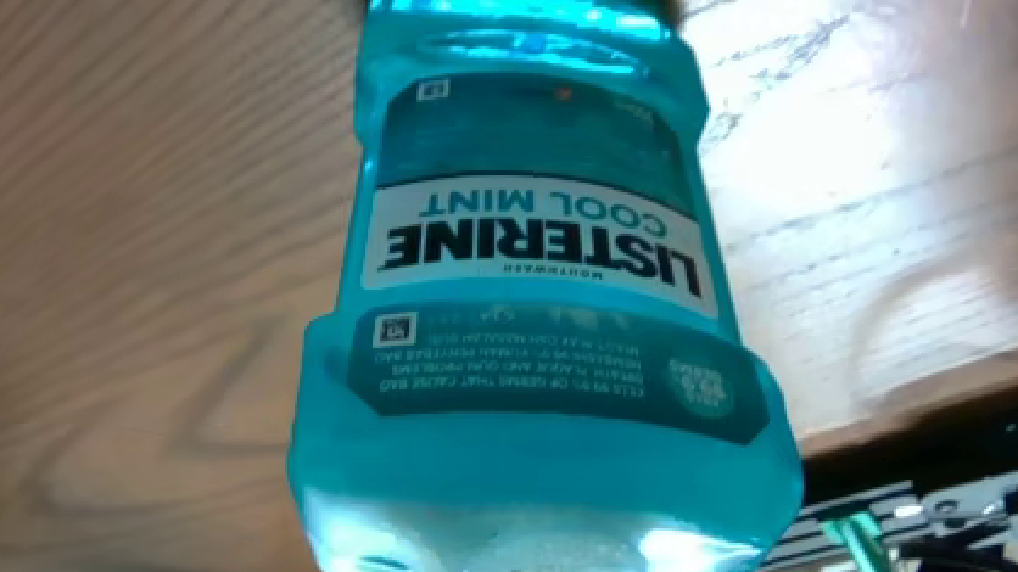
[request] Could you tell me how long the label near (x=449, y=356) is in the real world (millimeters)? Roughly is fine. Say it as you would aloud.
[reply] Sixty millimetres
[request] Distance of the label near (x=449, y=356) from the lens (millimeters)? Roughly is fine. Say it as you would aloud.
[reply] One hundred seven millimetres
